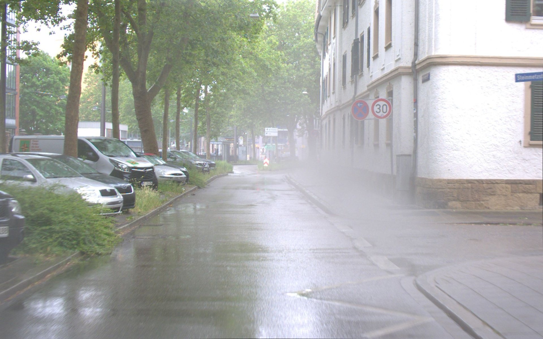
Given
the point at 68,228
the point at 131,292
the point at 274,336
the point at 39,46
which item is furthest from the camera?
the point at 39,46

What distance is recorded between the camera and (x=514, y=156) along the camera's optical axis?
952 inches

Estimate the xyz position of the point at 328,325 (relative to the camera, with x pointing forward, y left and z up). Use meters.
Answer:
(8.62, -0.52, -1.41)

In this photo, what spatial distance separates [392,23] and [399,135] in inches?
149

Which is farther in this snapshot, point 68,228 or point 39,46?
point 39,46

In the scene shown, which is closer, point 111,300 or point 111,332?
point 111,332

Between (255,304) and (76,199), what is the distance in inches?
289

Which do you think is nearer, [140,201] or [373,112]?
[140,201]

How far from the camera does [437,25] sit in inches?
981

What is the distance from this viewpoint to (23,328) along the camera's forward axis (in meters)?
8.37

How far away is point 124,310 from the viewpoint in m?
9.37

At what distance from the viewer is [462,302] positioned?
964cm

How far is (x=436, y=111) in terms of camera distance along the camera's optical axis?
2462 cm

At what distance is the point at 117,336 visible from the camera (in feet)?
26.3

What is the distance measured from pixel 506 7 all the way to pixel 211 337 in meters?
18.1

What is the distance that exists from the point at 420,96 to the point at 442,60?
3.11 m

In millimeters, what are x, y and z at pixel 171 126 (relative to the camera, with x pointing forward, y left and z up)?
(53422, 5423, 2146)

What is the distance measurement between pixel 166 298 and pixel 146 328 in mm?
1714

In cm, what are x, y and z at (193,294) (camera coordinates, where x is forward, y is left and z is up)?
(1031, 81, -136)

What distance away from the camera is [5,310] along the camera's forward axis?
864cm

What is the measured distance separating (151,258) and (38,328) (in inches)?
222

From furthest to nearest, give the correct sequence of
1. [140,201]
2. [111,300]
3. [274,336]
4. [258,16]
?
[258,16] → [140,201] → [111,300] → [274,336]

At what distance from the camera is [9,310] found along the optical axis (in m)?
9.05
